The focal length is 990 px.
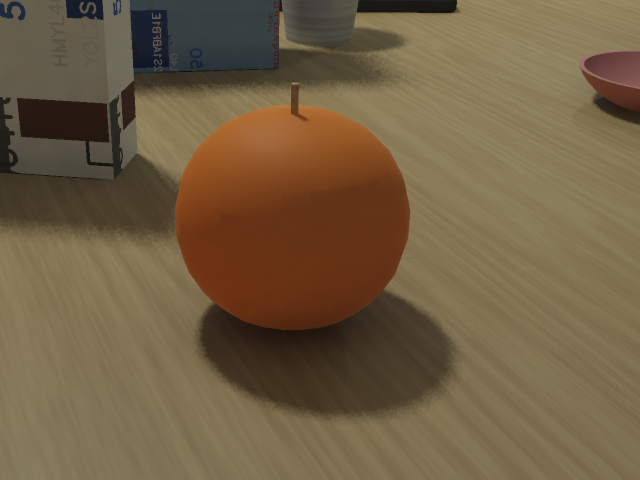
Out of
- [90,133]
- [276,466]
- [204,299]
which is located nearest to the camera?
[276,466]

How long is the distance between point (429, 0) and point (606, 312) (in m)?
0.51

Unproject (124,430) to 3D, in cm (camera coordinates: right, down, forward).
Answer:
(-5.7, 5.6, 29.0)

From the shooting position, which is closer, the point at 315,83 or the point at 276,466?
the point at 276,466

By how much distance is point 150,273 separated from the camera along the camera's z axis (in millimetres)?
382

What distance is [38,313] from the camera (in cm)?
35.1

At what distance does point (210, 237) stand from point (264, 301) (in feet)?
0.09

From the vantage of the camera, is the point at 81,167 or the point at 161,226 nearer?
the point at 161,226

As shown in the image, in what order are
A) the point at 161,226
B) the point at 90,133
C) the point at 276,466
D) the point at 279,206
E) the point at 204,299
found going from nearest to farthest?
the point at 276,466 < the point at 279,206 < the point at 204,299 < the point at 161,226 < the point at 90,133

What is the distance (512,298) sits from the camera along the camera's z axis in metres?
0.37

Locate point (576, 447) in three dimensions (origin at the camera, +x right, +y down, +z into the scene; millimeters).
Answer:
(75, 60, 289)

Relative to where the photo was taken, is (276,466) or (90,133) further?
(90,133)

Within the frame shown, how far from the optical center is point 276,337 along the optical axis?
34.1cm

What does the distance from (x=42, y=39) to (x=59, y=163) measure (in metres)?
0.06

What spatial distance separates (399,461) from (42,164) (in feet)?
0.85

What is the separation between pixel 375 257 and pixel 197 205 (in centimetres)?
5.9

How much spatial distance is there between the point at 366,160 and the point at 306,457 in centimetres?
9.6

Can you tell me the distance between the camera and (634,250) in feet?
1.35

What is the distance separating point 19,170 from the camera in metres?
0.47

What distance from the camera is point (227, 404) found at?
0.30 meters

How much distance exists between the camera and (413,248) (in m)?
0.41

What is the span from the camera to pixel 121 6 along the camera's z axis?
45.8cm

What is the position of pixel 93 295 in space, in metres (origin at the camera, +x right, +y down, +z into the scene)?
(-0.083, 0.020, 0.364)
